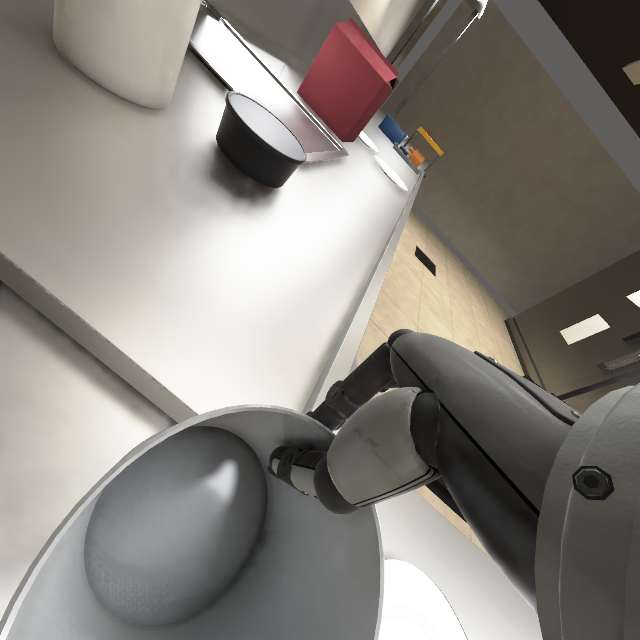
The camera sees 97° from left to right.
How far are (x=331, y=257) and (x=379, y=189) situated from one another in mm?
845

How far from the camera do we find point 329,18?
6.118 feet

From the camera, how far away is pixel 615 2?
3.187 metres

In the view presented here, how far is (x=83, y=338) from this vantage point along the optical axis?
26.1cm

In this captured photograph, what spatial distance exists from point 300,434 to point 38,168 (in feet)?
1.306

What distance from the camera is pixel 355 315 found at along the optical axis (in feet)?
1.615

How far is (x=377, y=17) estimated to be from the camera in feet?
10.073

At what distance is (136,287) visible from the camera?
29.3 centimetres

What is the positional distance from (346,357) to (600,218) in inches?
348.46

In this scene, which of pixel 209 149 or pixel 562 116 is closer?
pixel 209 149

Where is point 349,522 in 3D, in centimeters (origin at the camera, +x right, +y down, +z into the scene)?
(1.2, 8.1, 11.3)

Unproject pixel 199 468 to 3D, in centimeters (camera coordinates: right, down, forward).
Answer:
(-6.7, 8.2, 15.6)

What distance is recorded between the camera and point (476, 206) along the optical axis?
272.82 inches

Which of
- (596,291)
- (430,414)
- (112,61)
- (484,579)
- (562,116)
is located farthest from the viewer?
(562,116)

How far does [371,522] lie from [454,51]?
8326 mm

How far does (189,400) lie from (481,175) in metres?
8.193

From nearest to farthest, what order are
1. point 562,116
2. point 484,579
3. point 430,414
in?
point 430,414 < point 484,579 < point 562,116

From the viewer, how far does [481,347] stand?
13.358 ft

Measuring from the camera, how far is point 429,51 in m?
5.834

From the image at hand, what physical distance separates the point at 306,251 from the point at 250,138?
0.227 meters

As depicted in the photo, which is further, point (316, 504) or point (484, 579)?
point (484, 579)

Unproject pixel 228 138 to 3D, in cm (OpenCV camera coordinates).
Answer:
(-17.5, -34.6, 53.7)

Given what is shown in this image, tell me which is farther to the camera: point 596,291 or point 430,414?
point 596,291
